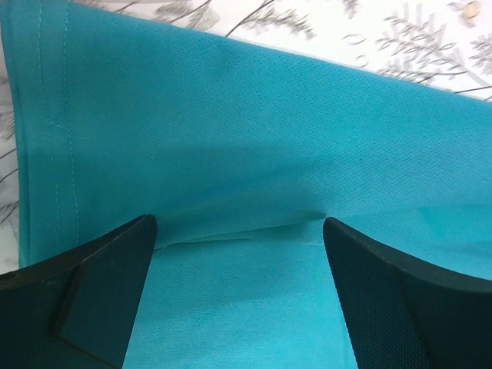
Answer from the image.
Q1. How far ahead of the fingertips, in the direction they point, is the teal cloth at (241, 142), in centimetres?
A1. 2.7

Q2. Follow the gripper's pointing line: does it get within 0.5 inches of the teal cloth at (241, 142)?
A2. no

